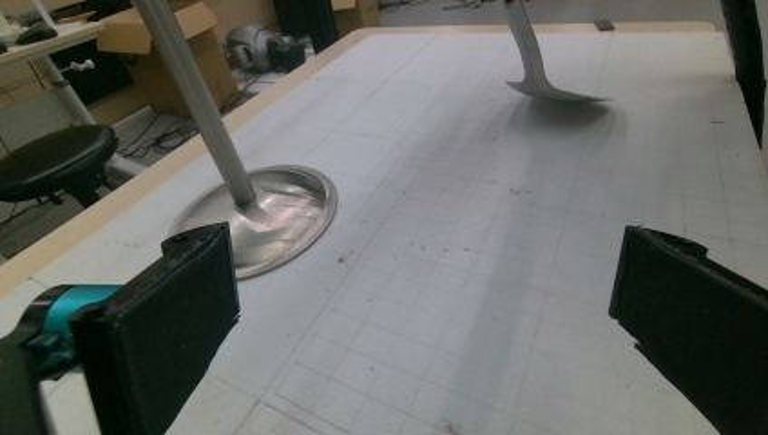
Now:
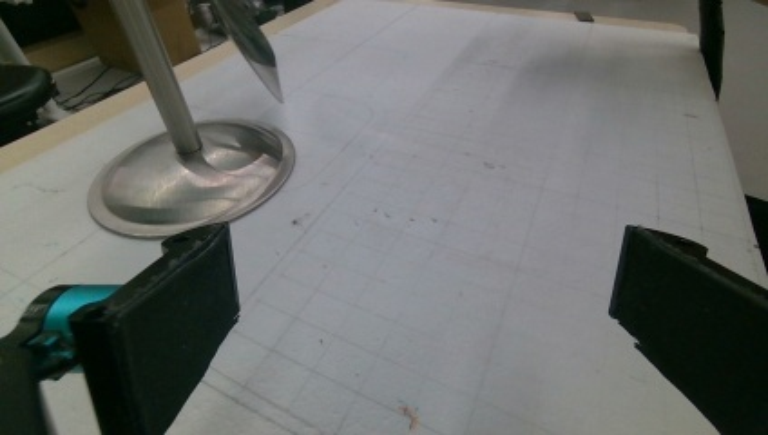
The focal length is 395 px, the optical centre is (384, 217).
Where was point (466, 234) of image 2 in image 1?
[497, 261]
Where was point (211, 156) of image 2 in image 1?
[264, 203]
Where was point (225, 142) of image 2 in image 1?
[275, 188]
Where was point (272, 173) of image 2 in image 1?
[318, 214]
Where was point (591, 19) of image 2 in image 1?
[611, 27]
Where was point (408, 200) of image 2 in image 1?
[441, 231]
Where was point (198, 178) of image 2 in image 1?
[255, 224]
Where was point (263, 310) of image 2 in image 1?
[320, 343]
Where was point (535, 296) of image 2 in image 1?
[564, 317]
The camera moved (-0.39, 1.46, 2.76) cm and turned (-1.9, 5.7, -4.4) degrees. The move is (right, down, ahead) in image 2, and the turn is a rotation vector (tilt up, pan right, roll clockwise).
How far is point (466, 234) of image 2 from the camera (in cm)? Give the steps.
Match in image 1: (497, 261)
Lens distortion: small
Without the rotation = (497, 261) rotated by (1.9, -5.7, 4.4) degrees = (452, 254)
Disparity in y = 254 − 234 = 20 px
Pixels from centre = 254 − 217 = 37 px
Depth = (focal length × move down − pixels from centre × move ahead) ÷ disparity = (395 × 1.46 − 37 × 2.76) ÷ 20 = (576.7 − 102.12) ÷ 20 = 474.58 ÷ 20 = 23.7 cm
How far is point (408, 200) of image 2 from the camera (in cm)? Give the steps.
Match in image 1: (441, 231)
Lens distortion: small
Without the rotation = (441, 231) rotated by (1.9, -5.7, 4.4) degrees = (401, 221)
Disparity in y = 221 − 200 = 21 px
Pixels from centre = 221 − 217 = 4 px
Depth = (focal length × move down − pixels from centre × move ahead) ÷ disparity = (395 × 1.46 − 4 × 2.76) ÷ 21 = (576.7 − 11.04) ÷ 21 = 565.66 ÷ 21 = 26.9 cm
